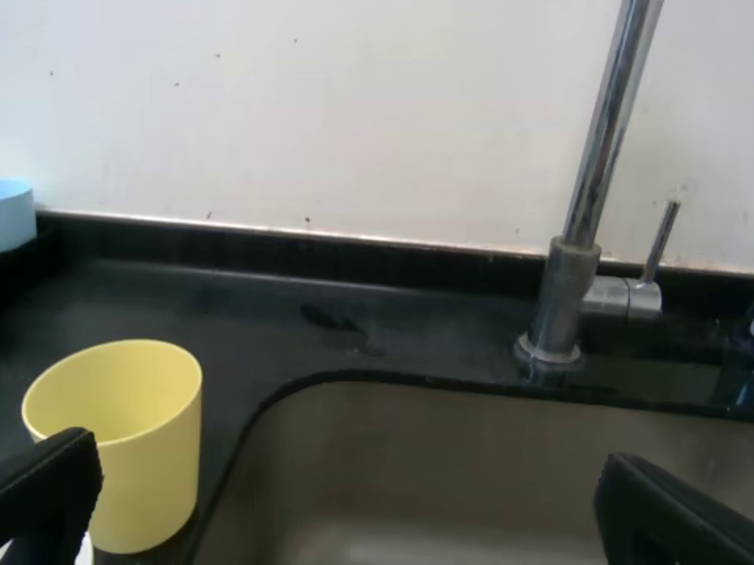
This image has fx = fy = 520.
Query: Between the yellow cup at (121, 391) and the image centre, which has the smaller pixel x-coordinate, the centre or the object?
Result: the object
Query: Pushing the faucet over toward the yellow cup: left or right, camera view?
Result: left
Query: If the picture loses rows of pixels from its top, does the yellow cup outlast the faucet?
Result: yes
Query: Which side of the faucet is its far side from the gripper, left or right, as the camera sees it?
Result: right
